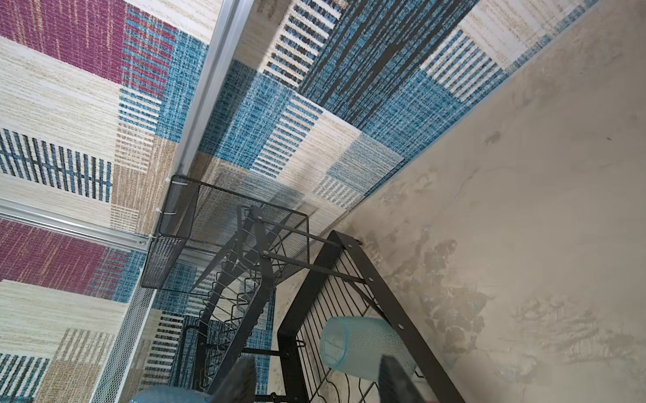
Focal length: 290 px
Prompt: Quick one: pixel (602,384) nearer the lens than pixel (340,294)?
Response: yes

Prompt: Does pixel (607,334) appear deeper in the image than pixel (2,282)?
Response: no

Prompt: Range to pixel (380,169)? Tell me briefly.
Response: Its depth is about 635 millimeters.

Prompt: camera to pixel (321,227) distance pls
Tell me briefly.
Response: It's about 803 millimeters away.

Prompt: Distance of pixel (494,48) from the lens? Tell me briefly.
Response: 442 millimeters, roughly.

